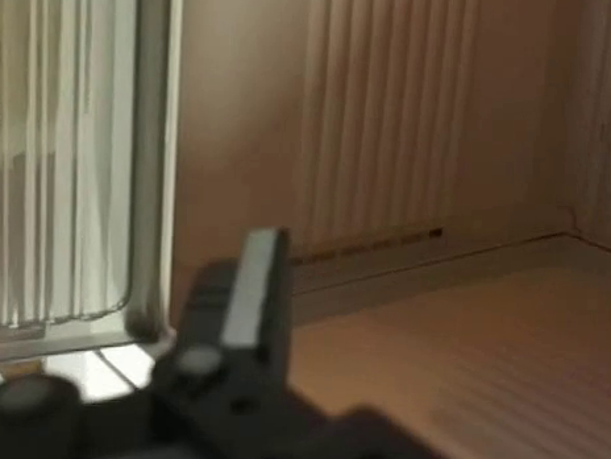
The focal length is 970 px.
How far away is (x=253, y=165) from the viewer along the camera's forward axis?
1.333ft

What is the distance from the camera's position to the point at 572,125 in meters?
0.529

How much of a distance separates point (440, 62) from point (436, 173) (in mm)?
57

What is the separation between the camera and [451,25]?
0.455 metres

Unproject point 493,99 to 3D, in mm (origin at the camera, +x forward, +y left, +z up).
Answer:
(490, -97, 67)

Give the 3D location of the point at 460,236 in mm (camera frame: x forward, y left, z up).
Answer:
(504, -81, -4)

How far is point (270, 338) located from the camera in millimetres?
126

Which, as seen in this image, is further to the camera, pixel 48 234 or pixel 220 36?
pixel 220 36

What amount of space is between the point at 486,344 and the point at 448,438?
0.284 feet

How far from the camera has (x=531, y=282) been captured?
491mm

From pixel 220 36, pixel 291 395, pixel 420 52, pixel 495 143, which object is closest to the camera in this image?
pixel 291 395

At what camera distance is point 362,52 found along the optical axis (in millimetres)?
428

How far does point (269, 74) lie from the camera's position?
0.397 metres

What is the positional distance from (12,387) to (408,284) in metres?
0.365

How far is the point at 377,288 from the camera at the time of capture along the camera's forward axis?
0.454 meters

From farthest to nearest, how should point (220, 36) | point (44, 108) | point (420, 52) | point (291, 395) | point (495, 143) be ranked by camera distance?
1. point (495, 143)
2. point (420, 52)
3. point (220, 36)
4. point (44, 108)
5. point (291, 395)

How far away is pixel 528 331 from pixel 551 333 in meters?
0.011

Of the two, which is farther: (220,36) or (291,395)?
(220,36)

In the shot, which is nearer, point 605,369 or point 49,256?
point 49,256

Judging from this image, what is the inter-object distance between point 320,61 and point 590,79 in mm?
181

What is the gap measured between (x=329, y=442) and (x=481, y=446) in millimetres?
250

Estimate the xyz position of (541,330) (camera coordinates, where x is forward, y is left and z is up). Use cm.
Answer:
(43.6, -10.7, -4.5)

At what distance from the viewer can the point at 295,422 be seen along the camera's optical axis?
10.4 cm
